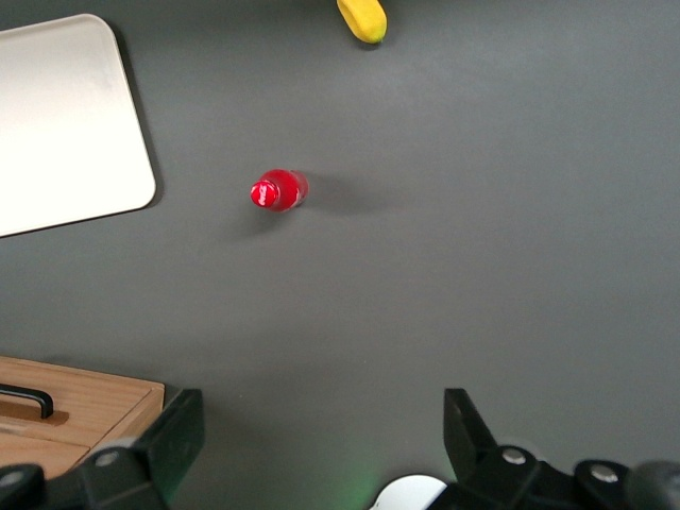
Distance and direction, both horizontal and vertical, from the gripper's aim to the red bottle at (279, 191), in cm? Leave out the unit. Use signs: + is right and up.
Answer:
(-6.2, +8.5)
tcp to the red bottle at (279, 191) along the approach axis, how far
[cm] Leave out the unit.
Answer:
30.2
